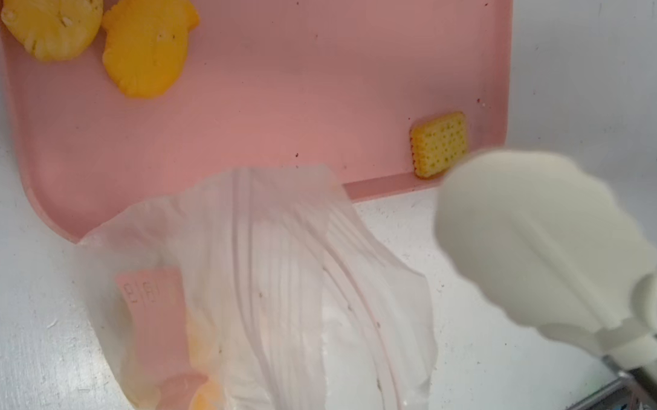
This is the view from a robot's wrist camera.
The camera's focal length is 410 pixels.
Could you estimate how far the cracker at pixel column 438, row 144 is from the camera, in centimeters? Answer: 29.2 centimeters
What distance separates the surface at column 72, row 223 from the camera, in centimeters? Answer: 17.3 centimeters
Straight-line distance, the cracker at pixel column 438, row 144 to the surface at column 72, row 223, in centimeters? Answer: 23.0 centimeters
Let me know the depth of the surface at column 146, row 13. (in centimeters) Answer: 16.9 centimeters
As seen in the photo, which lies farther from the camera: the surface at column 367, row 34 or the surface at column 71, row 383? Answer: the surface at column 367, row 34
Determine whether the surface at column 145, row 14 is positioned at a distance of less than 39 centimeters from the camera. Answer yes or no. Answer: yes
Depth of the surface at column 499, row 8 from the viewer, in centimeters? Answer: 32.0 centimeters
